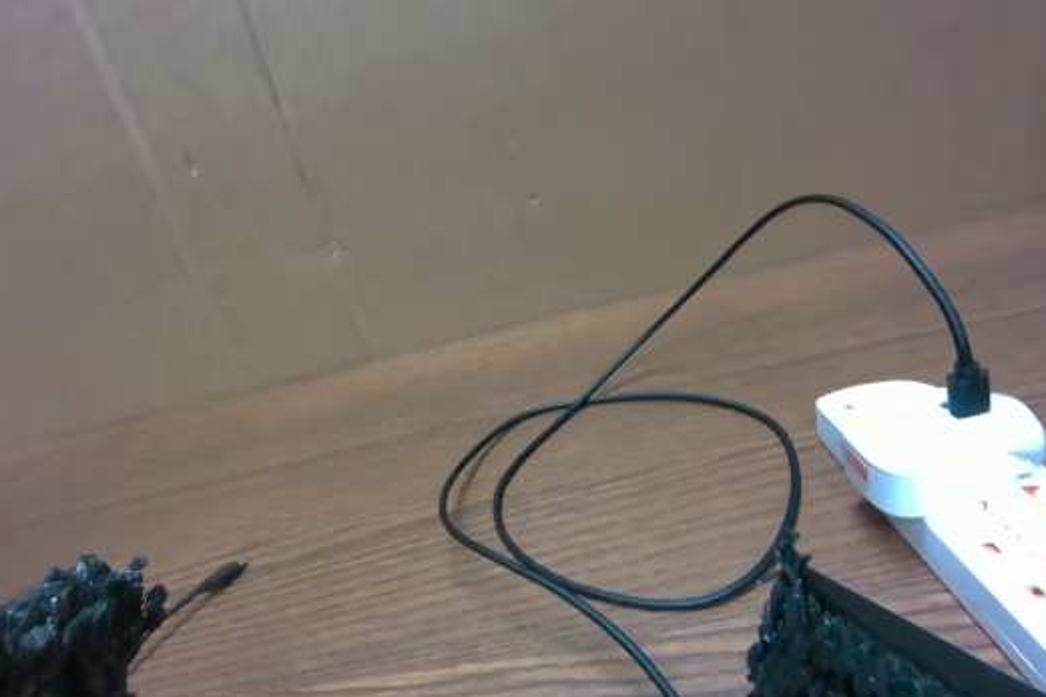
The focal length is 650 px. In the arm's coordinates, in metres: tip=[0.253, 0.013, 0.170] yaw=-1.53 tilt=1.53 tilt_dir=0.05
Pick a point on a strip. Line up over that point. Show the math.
Strip: pixel (1034, 571)
Going straight down, the gripper lands: below the picture
Offset right in the picture ≈ 0.179 m
Offset up in the picture ≈ 0.112 m
Picture right, in the arm's axes = (cos(yaw), sin(yaw)) = (cos(-1.53), sin(-1.53)) = (0.041, -0.999)
Picture up, in the arm's axes = (-sin(yaw), cos(yaw)) = (0.999, 0.041)
Move = offset right · picture right + offset up · picture up = 0.179 · (0.041, -0.999) + 0.112 · (0.999, 0.041) = (0.119, -0.174) m
Target = tip + move = (0.253, 0.013) + (0.119, -0.174) = (0.372, -0.161) m
Length of the move = √(0.119² + (-0.174)²) = 0.211 m
Lined up already (within 0.02 m)? 0.211 ≥ 0.02, so no
